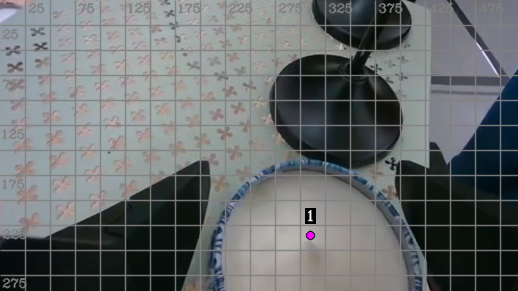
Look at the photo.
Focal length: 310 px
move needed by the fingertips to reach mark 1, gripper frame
right 0.1cm, down 1.5cm, back 1.2cm
